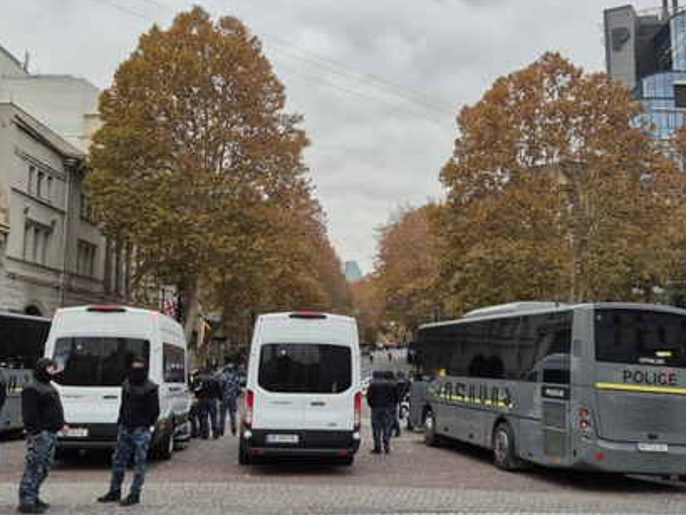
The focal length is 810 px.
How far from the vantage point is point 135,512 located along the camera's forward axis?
10.2 m

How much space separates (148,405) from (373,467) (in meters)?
6.28

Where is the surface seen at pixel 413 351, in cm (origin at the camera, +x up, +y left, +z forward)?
(-249, -188, 2168)

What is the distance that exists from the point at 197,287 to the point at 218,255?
337cm

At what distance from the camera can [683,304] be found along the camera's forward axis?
49.8 m

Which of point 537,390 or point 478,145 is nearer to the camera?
point 537,390

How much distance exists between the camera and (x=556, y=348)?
528 inches

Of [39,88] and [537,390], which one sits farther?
[39,88]

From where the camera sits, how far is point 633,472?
1259 cm

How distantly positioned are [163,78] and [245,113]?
12.9ft

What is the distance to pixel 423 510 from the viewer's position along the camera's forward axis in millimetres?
10673

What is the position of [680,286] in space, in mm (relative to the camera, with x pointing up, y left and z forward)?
(-1487, -17668, 42111)

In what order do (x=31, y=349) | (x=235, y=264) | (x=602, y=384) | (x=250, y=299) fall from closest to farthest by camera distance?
(x=602, y=384) → (x=31, y=349) → (x=235, y=264) → (x=250, y=299)

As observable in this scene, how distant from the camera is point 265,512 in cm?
1034

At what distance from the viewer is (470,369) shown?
17176 millimetres

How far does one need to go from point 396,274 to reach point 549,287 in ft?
86.9

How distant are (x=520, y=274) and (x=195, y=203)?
14.5m

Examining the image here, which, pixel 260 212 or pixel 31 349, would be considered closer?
pixel 31 349

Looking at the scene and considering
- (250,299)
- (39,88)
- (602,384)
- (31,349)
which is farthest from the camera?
(39,88)

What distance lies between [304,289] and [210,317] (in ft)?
67.1

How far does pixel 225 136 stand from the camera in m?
36.4

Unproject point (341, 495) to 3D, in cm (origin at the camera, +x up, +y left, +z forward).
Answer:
(-345, 2, 1192)

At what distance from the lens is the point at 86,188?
128 feet
